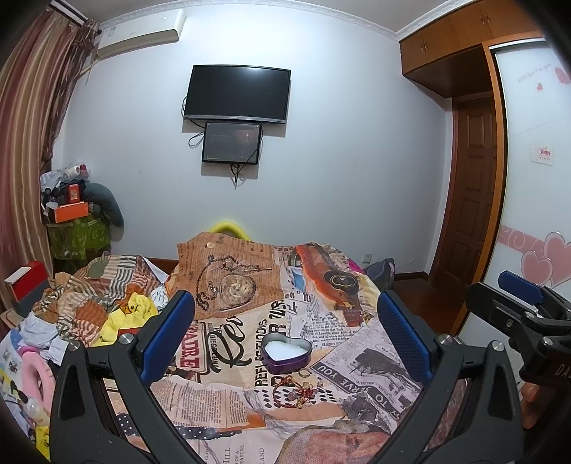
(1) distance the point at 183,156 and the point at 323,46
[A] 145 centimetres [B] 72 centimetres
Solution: A
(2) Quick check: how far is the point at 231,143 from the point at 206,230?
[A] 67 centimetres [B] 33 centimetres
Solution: A
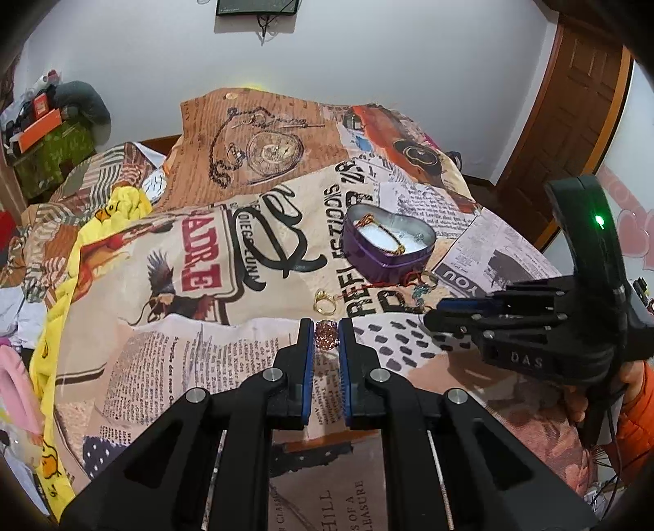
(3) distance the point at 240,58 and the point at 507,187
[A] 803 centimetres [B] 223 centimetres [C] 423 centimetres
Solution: B
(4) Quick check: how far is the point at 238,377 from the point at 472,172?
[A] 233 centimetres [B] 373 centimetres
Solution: A
